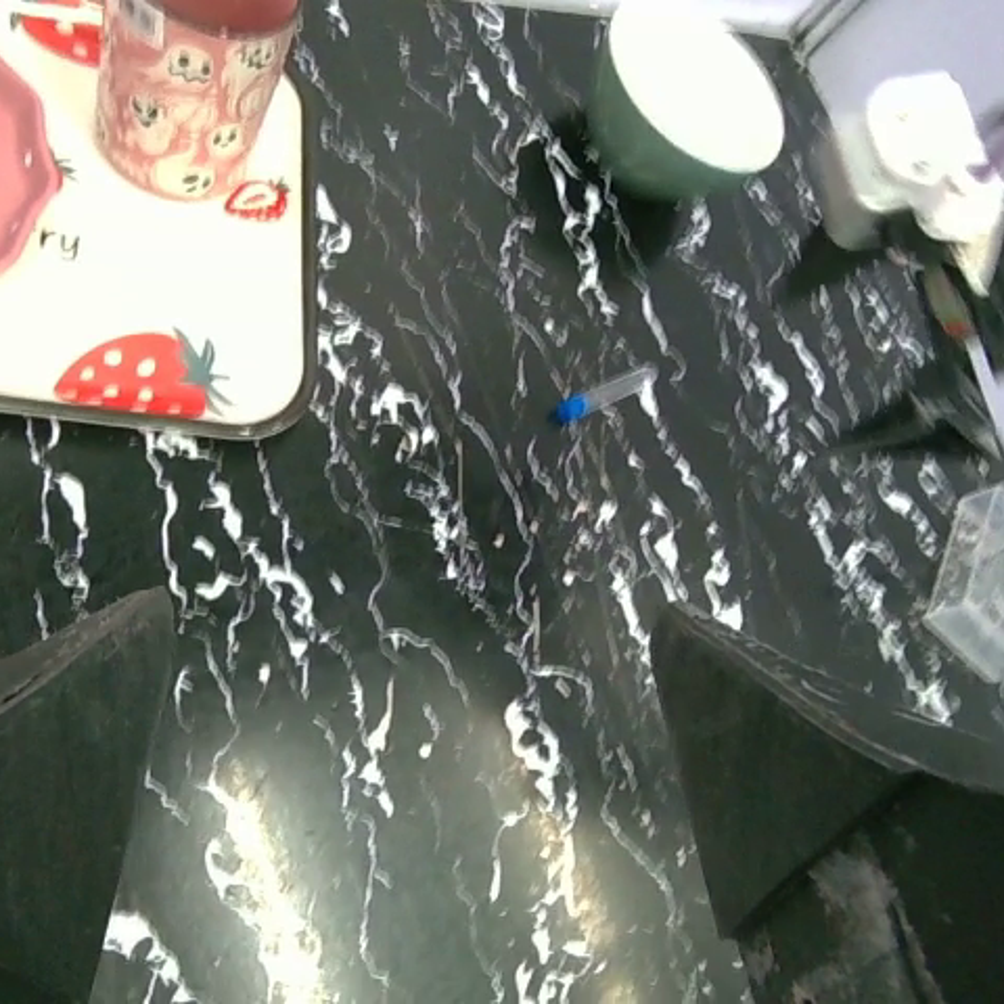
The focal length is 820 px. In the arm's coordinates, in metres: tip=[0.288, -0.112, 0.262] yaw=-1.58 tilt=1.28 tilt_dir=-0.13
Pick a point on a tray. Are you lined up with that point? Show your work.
Tray: at (151, 312)
Where the gripper would land if lowered vertically: (197, 749)
Gap right in the image ≈ -0.051 m
Gap up in the image ≈ 0.218 m
Image right, in the arm's axes = (cos(yaw), sin(yaw)) = (cos(-1.58), sin(-1.58)) = (-0.009, -1.000)
Image up, in the arm's axes = (-sin(yaw), cos(yaw)) = (1.000, -0.009)
Move = gap right · image right + gap up · image up = -0.051 · (-0.009, -1.000) + 0.218 · (1.000, -0.009) = (0.218, 0.049) m
New position = tip + move = (0.288, -0.112) + (0.218, 0.049) = (0.506, -0.063) m
Length of the move = √(0.218² + 0.049²) = 0.223 m
Lined up (within 0.02 m)? 0.223 ≥ 0.02, so no
